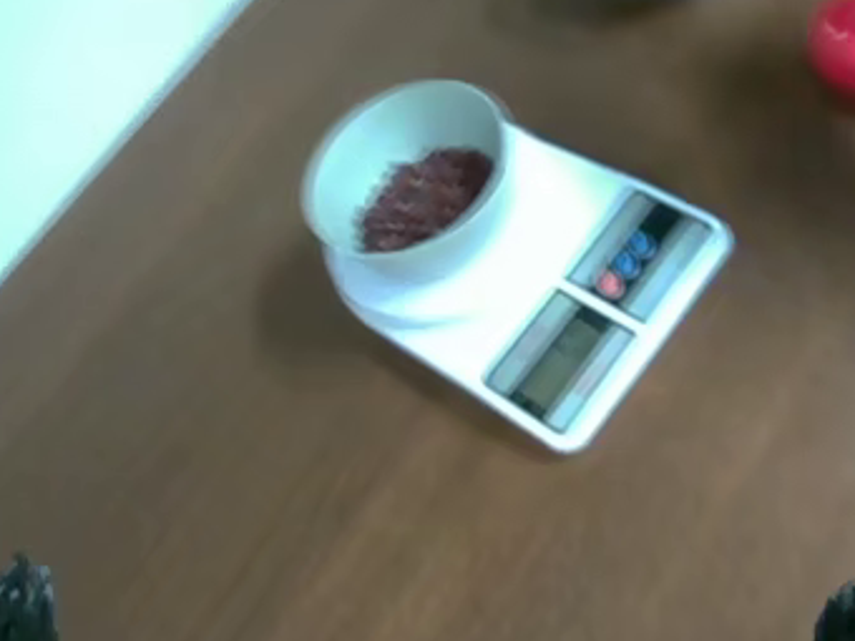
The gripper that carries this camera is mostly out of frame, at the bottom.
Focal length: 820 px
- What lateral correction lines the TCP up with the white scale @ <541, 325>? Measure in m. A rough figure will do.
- 0.05 m to the right, roughly.
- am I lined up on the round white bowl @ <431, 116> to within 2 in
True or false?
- true
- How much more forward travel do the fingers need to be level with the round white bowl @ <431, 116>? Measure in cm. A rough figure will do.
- Around 42 cm forward.
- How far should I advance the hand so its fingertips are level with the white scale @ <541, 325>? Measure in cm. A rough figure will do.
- 33 cm or so.
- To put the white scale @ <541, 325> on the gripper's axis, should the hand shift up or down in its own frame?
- You'd move down.
